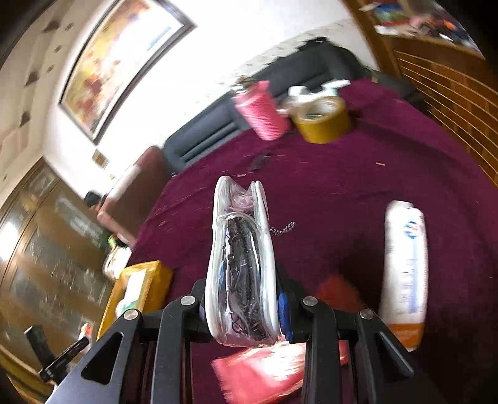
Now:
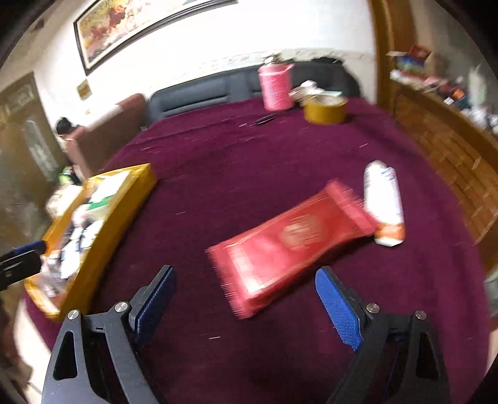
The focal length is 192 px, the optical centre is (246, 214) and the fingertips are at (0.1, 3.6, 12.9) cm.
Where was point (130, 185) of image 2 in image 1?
[148, 288]
